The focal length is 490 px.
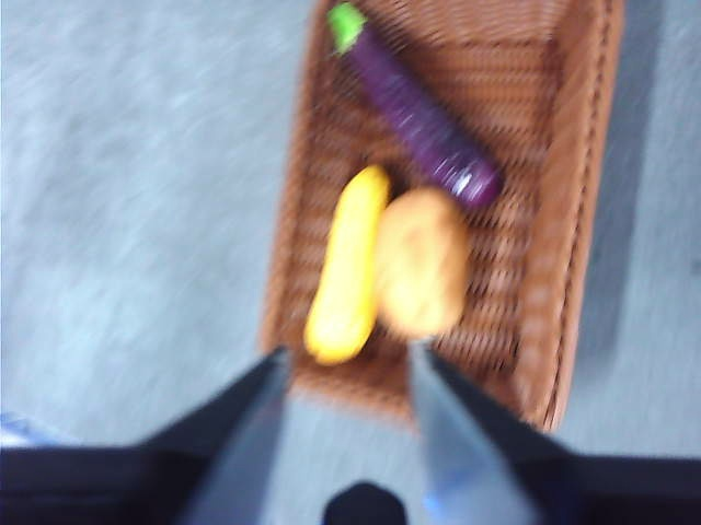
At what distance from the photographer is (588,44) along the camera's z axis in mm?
273

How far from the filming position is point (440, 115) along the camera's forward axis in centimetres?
30.7

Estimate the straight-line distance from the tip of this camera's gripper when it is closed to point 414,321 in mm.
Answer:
165

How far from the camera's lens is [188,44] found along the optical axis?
48.3 centimetres

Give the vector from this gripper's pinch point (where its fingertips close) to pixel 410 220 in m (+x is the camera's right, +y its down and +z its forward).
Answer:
(0.030, -0.050, 0.155)

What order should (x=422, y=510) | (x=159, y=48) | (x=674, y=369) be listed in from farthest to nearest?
(x=159, y=48), (x=422, y=510), (x=674, y=369)

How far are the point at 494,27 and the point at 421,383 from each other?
0.951 feet

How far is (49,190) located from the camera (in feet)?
1.799

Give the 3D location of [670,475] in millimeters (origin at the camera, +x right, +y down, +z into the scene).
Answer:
(36, 25, 56)

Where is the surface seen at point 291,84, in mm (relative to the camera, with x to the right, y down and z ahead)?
(-58, -152, 425)

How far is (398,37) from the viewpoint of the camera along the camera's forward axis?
35.6 centimetres

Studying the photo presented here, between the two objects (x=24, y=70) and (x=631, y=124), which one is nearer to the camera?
(x=631, y=124)

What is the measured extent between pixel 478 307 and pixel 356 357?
0.299 feet

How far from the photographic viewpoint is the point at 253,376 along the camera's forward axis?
0.107 m

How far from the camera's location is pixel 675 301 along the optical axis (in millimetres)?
290

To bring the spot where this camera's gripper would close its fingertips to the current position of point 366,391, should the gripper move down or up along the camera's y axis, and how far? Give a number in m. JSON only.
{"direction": "down", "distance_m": 0.054}

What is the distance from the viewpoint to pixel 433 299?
0.287 m

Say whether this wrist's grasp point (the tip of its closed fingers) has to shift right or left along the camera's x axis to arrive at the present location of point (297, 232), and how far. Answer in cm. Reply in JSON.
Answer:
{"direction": "left", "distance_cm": 4.2}

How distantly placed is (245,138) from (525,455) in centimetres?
40.9

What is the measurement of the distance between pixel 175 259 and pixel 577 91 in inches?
14.01

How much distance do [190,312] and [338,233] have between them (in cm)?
19.2

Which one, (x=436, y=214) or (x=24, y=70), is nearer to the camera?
(x=436, y=214)

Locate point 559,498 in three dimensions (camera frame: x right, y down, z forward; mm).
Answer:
(24, 29, 60)

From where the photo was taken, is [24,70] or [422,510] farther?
[24,70]

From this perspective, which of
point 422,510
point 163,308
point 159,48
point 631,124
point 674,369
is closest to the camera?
point 674,369

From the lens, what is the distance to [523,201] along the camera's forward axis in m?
0.323

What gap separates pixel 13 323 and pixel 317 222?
16.44 inches
